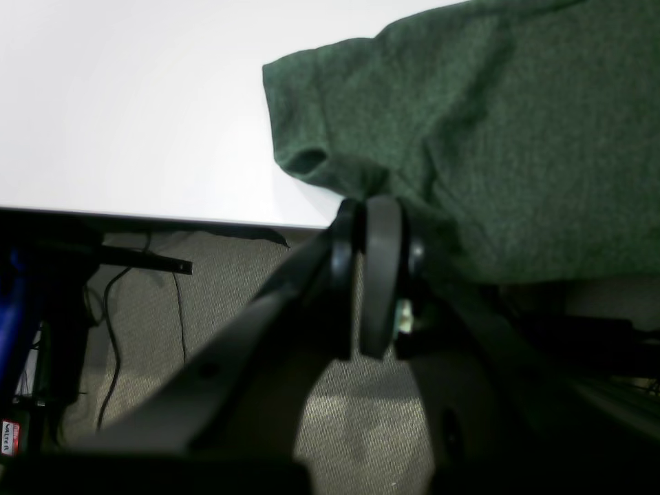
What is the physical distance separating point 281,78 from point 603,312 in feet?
2.72

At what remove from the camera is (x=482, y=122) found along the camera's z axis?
0.443ft

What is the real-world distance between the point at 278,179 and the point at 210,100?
0.05 metres

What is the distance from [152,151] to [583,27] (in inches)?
7.08

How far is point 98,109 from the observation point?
6.98 inches

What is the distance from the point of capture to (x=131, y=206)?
0.547 feet

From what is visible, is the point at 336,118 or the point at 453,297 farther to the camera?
the point at 336,118

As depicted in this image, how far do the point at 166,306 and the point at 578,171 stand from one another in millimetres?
866

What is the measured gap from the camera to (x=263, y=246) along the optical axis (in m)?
0.82

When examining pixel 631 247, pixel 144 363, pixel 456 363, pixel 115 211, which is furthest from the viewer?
pixel 144 363

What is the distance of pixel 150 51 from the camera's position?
17.6 centimetres

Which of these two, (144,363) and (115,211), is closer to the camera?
(115,211)

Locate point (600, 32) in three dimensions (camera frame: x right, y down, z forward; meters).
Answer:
(0.103, -0.082, 0.130)

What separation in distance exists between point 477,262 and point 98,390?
960 mm

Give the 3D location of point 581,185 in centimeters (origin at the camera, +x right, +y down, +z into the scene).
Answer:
(9.1, -2.3, 12.5)

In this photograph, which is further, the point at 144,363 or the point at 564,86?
the point at 144,363

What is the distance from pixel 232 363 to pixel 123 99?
15.7cm

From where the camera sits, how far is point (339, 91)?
14.7cm

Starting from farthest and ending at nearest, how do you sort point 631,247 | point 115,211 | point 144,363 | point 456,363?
point 144,363
point 115,211
point 631,247
point 456,363

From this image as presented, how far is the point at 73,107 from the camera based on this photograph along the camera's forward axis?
0.591 feet

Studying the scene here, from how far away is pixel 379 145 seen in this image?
13.9cm

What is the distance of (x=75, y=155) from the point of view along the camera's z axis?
0.18m

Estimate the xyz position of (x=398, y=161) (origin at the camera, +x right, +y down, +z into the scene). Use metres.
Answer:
(0.025, -0.032, 0.136)
